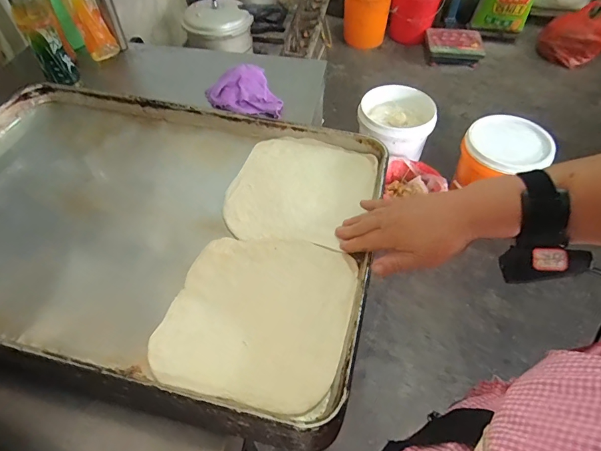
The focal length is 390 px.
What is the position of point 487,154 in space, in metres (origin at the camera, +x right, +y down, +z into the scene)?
(0.683, -0.258, 1.432)

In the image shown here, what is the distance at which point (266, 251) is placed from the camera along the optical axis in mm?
474

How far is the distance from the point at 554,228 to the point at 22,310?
0.548 metres

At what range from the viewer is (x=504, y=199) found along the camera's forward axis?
36.0cm

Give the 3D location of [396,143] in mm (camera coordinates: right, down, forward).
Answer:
(380, -324, 1550)

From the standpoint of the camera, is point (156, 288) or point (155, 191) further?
point (155, 191)

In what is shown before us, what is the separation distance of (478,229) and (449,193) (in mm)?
44

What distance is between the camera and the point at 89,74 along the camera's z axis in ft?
3.123

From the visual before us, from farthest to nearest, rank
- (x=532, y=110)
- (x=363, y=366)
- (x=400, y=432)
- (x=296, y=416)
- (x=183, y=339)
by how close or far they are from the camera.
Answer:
(x=532, y=110), (x=363, y=366), (x=400, y=432), (x=183, y=339), (x=296, y=416)

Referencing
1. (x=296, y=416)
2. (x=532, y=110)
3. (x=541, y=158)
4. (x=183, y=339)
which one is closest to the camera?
(x=296, y=416)

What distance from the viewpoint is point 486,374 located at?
1.273 meters

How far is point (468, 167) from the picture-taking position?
4.982 feet

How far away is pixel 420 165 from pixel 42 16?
1275 millimetres

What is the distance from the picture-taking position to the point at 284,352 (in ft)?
1.323

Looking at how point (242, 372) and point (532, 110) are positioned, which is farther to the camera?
point (532, 110)

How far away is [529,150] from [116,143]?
141.4cm

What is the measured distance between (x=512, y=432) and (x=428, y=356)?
1.182 metres

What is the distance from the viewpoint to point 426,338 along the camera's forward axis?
1348 millimetres

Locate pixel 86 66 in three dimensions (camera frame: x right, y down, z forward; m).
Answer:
(-0.523, -0.387, 0.956)

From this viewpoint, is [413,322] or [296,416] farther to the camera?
[413,322]

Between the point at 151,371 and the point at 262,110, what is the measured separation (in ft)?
2.004

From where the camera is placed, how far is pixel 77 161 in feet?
1.918

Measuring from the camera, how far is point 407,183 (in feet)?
5.185
